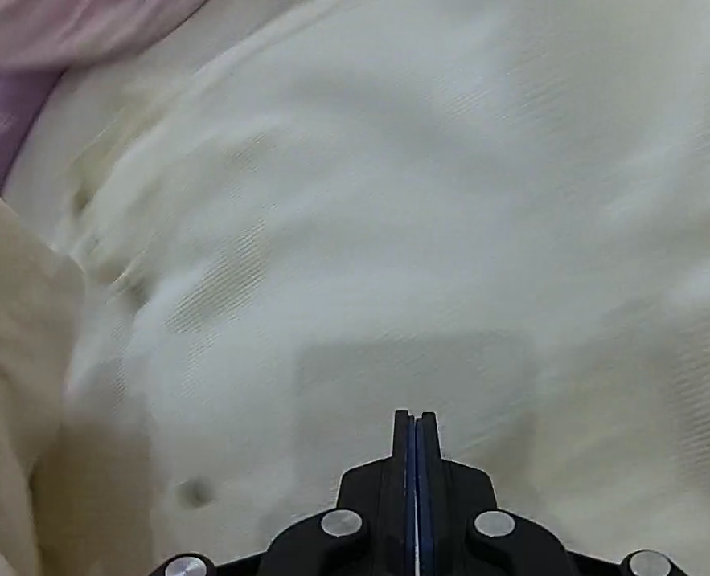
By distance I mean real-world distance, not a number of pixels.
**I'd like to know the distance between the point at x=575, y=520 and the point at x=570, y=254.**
0.102 m

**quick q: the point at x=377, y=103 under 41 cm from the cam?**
Yep

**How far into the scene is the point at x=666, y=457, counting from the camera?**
0.148 m

